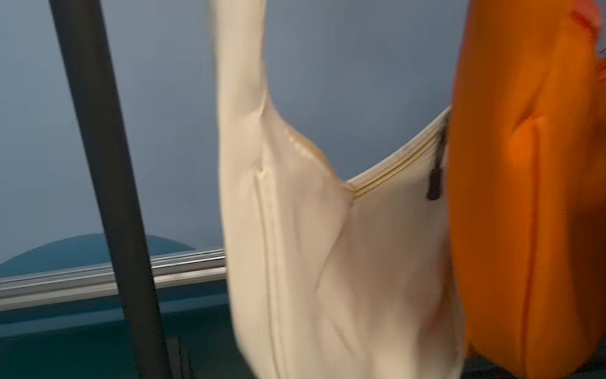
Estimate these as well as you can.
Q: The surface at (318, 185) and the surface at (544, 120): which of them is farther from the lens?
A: The surface at (318, 185).
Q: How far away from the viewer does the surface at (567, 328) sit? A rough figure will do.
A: 23 cm.
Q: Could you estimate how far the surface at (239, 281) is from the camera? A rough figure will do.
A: 16 cm.
